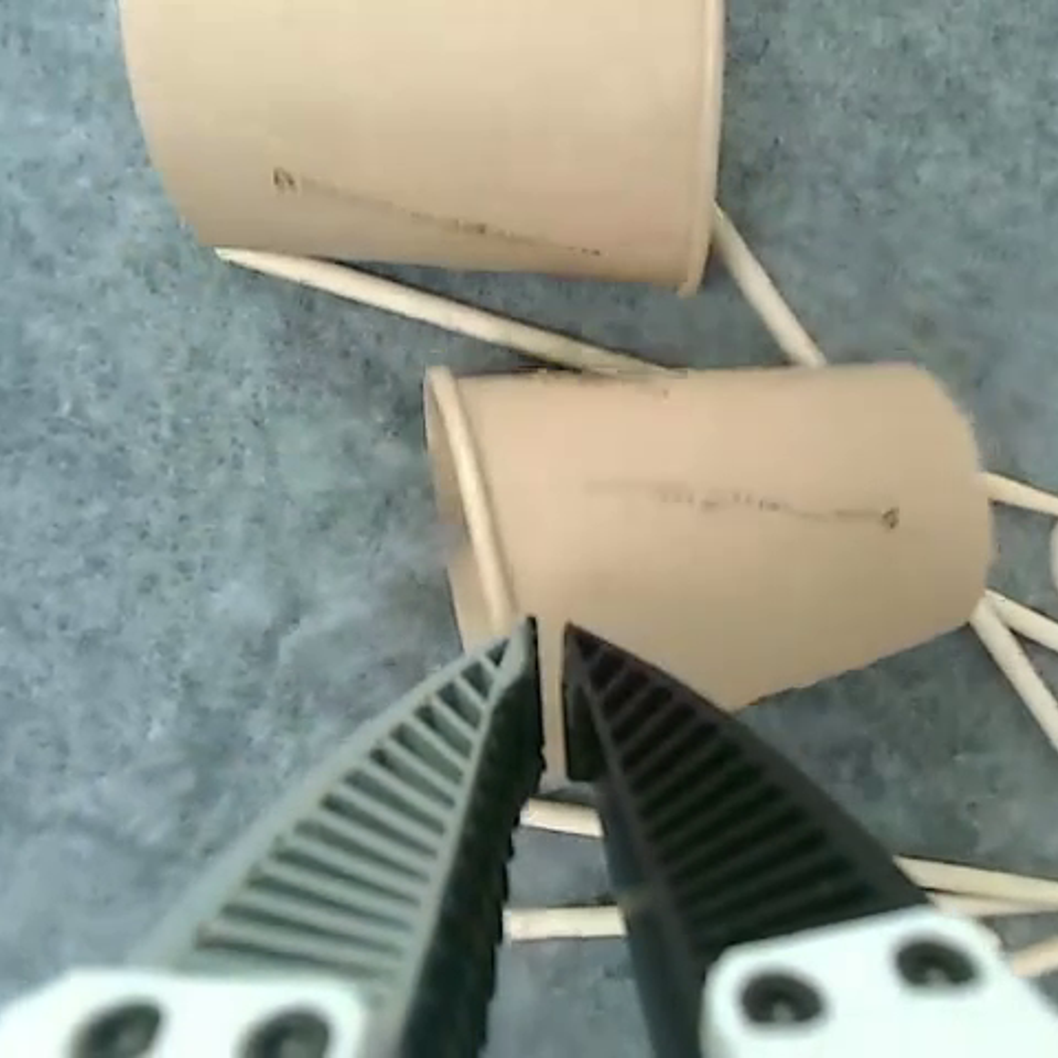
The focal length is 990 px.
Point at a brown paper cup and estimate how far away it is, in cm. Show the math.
Pixel: (459, 133)
Edges: (148, 144), (717, 144)
Size in the image = 717 − 148 = 569 px
Real size ≈ 9.0 cm
Distance from the camera = focal length × real size / size in the image = 990 × 9.0 / 569 = 15.7 cm
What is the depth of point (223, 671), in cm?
19.7
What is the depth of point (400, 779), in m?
0.101
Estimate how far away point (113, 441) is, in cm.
19.4
